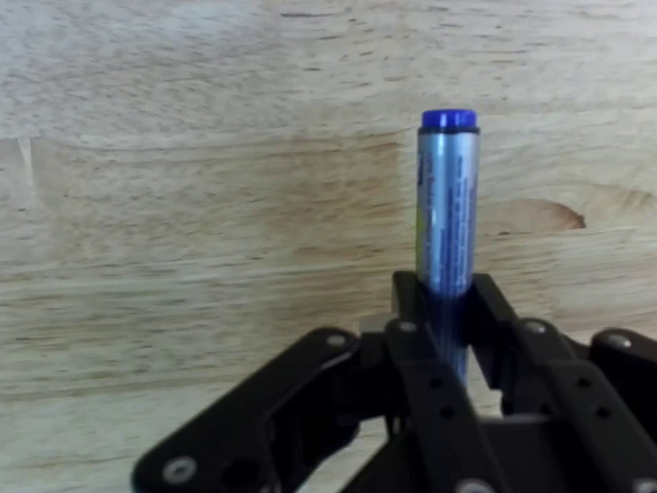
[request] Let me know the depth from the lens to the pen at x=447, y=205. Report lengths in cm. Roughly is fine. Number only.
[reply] 15
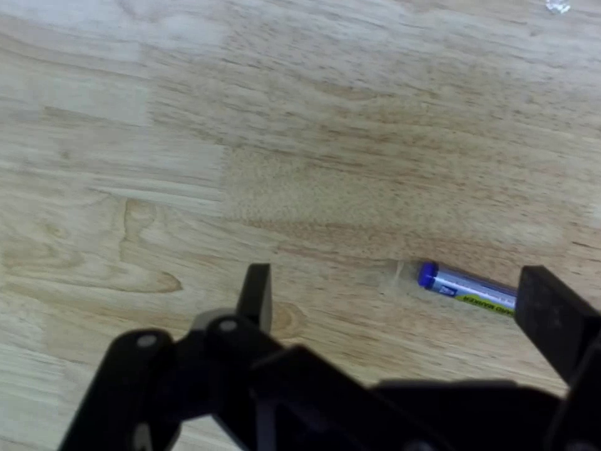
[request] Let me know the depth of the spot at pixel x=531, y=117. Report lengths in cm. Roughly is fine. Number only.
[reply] 27
